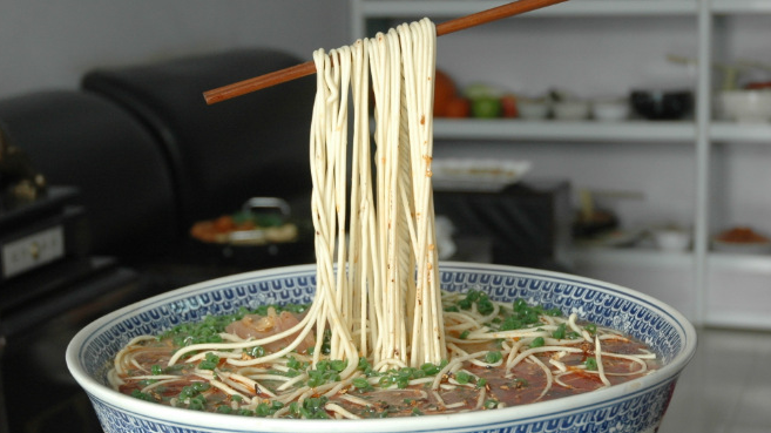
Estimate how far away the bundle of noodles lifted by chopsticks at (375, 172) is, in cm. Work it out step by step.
Endpoints: (367, 38), (378, 367)
Actual size ≈ 25.6 cm
Size in pixels = √((378 − 367)² + (367 − 38)²) = 329 px
Focal length ≈ 1140 px
Distance from the camera = focal length × actual size ÷ size in pixels = 1140 × 25.6 ÷ 329 = 88.7 cm
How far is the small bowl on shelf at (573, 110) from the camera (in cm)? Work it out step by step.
Endpoints: (551, 108), (590, 108)
Actual size ≈ 14.3 cm
Size in pixels = 590 − 551 = 39 px
Distance from the camera = focal length × actual size ÷ size in pixels = 1140 × 14.3 ÷ 39 = 418.0 cm
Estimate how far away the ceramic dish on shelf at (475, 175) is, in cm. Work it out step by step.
Endpoints: (432, 173), (527, 173)
Actual size ≈ 31.7 cm
Size in pixels = 527 − 432 = 95 px
Distance from the camera = focal length × actual size ÷ size in pixels = 1140 × 31.7 ÷ 95 = 380.4 cm
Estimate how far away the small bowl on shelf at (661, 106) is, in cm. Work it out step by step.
Endpoints: (629, 104), (693, 105)
Actual size ≈ 22.8 cm
Size in pixels = √((693 − 629)² + (105 − 104)²) = 64 px
Distance from the camera = focal length × actual size ÷ size in pixels = 1140 × 22.8 ÷ 64 = 406.1 cm
